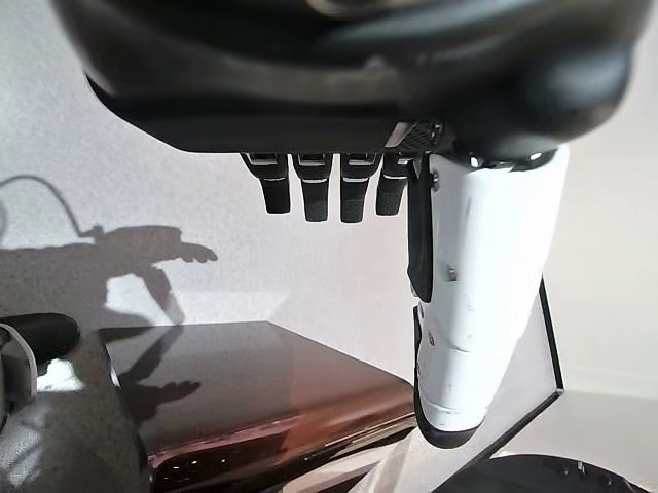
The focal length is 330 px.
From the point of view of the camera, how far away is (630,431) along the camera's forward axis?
117.5 cm

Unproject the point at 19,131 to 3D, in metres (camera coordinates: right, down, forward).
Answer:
(-0.451, -0.155, 0.470)

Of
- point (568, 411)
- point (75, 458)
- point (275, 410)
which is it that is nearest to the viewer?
point (275, 410)

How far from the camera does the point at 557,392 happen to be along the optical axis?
1547 millimetres

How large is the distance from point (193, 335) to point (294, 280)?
0.264 meters

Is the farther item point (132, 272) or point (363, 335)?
point (363, 335)

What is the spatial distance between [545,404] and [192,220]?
5.224ft

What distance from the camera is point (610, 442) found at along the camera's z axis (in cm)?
111.6

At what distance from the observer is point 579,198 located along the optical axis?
4.863ft

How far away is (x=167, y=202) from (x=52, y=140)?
174mm

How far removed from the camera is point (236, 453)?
22.5 centimetres

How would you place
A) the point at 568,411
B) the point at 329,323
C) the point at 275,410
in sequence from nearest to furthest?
the point at 275,410 < the point at 329,323 < the point at 568,411

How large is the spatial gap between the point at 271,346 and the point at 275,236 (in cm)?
29.3

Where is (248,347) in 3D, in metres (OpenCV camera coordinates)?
(-0.122, 0.145, 0.455)

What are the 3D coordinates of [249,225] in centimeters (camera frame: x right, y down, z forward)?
(-18.0, -3.3, 67.8)

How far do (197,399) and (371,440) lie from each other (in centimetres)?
16.2

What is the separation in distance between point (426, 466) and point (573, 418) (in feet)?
2.611

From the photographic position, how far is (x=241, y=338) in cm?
50.7

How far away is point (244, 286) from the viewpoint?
25.60 inches

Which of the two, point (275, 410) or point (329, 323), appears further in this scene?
point (329, 323)

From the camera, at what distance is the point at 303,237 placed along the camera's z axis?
760 mm

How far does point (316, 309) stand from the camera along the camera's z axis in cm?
74.9
